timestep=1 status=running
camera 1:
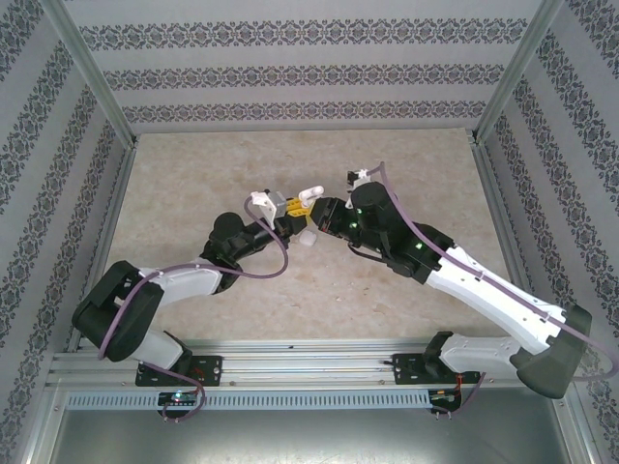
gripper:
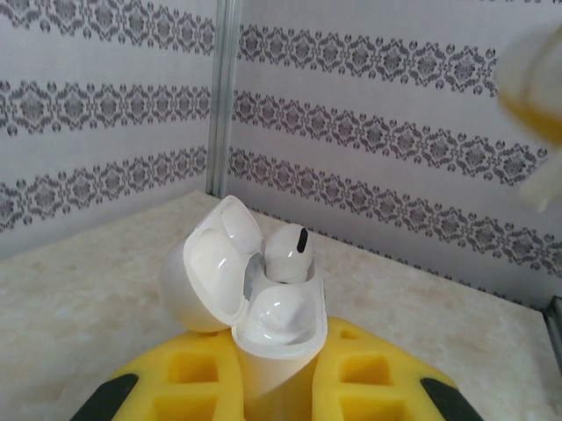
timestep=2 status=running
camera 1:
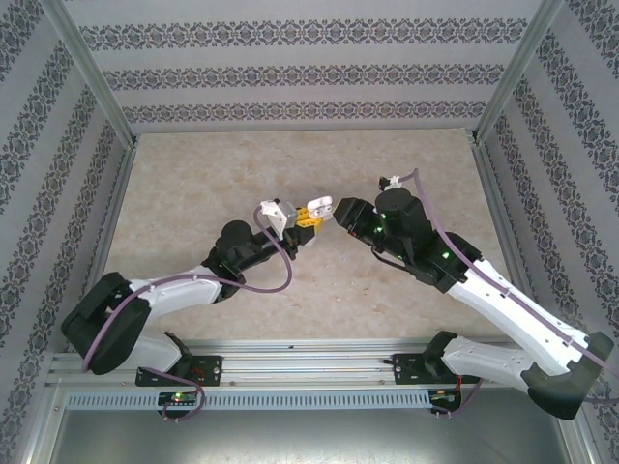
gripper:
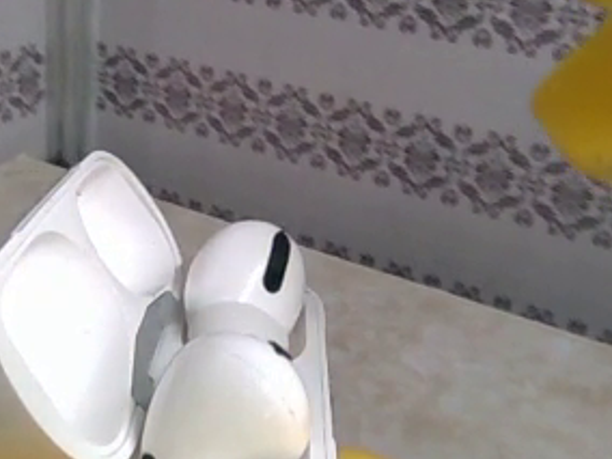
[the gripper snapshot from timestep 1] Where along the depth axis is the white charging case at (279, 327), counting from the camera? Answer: roughly 8.0cm
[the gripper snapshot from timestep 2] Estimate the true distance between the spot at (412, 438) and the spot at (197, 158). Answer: roughly 39.6cm
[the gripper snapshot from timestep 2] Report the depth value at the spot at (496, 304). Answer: roughly 72.6cm
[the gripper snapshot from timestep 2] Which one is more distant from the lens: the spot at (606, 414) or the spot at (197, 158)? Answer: the spot at (197, 158)
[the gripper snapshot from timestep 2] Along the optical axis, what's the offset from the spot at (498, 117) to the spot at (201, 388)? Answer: roughly -59.7cm
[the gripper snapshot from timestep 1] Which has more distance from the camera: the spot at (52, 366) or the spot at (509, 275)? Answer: the spot at (509, 275)
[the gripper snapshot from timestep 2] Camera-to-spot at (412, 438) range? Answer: roughly 49.5cm
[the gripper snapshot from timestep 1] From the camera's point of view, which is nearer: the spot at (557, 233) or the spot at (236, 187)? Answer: the spot at (557, 233)
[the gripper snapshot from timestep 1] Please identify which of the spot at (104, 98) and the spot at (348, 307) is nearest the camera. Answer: the spot at (348, 307)
